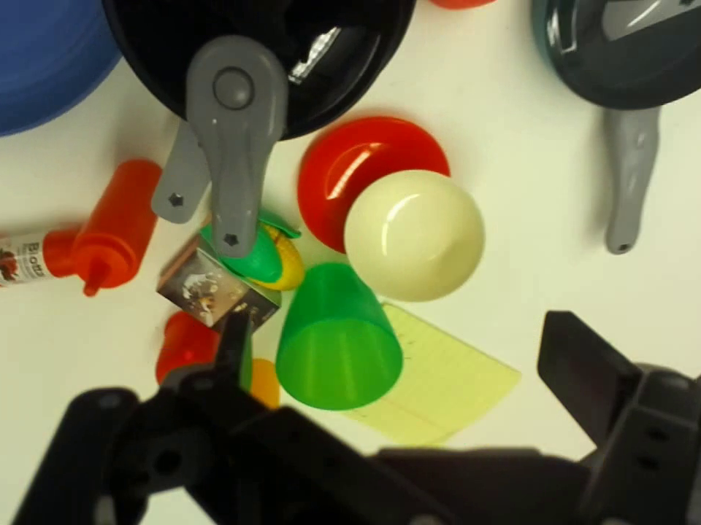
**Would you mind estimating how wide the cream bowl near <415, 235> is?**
About 0.081 metres.

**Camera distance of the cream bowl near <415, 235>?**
About 0.335 metres.

